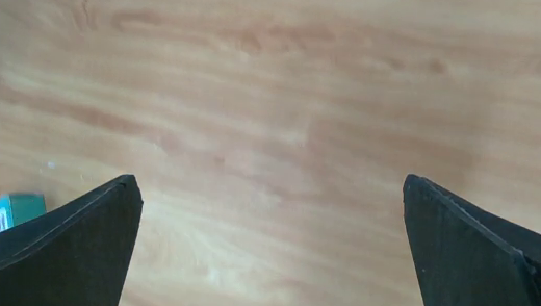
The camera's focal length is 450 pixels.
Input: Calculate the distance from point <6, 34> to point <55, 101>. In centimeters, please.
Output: 10.2 centimeters
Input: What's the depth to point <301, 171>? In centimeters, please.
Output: 34.7 centimeters
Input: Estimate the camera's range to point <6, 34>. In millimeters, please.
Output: 455 millimeters
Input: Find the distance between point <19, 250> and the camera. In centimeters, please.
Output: 8.6 centimeters
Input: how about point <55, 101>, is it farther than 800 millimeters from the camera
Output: No
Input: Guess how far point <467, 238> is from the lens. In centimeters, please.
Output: 10.0 centimeters
